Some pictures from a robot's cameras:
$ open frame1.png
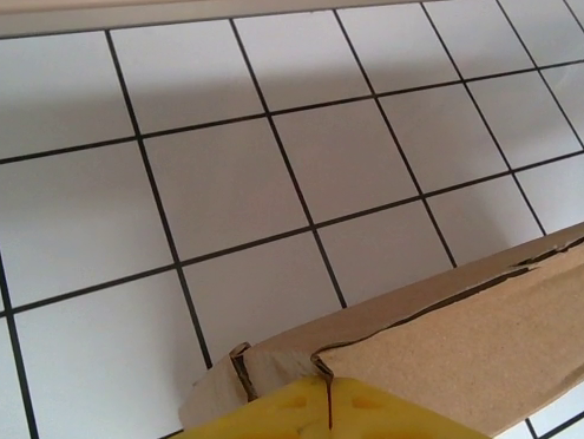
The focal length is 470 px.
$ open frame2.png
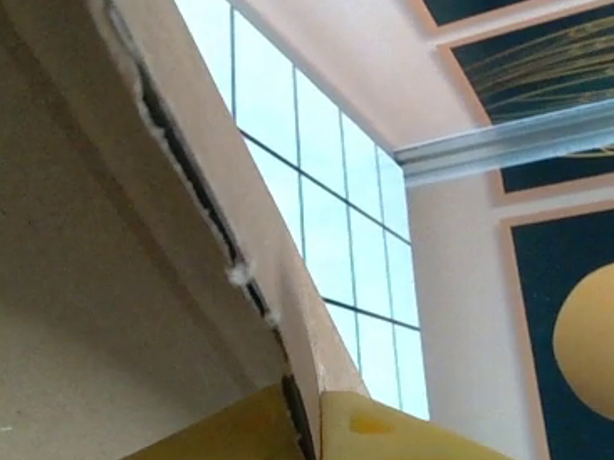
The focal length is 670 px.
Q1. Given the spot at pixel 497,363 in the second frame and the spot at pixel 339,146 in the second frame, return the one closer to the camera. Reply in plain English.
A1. That would be the spot at pixel 339,146 in the second frame.

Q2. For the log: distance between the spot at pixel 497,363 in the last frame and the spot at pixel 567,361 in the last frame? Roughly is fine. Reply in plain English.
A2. Estimated: 8 cm.

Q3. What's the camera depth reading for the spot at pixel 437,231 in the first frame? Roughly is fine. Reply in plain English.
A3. 37 cm, roughly.

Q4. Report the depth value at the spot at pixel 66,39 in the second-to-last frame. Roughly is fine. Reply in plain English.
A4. 36 cm.

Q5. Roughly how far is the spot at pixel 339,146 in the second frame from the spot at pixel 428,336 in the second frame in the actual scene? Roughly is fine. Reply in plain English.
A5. About 28 cm.

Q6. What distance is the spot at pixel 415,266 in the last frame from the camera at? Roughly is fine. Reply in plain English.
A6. I'd estimate 81 cm.

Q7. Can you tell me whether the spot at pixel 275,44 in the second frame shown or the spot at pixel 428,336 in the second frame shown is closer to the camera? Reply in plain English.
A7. Pretty sure it's the spot at pixel 275,44 in the second frame shown.

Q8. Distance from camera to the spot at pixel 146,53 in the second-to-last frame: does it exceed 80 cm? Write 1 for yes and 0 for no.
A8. 0

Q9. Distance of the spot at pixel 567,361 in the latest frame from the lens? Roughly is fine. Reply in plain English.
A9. Roughly 76 cm.

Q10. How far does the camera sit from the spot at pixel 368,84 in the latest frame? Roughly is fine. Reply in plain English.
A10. I'd say 69 cm.

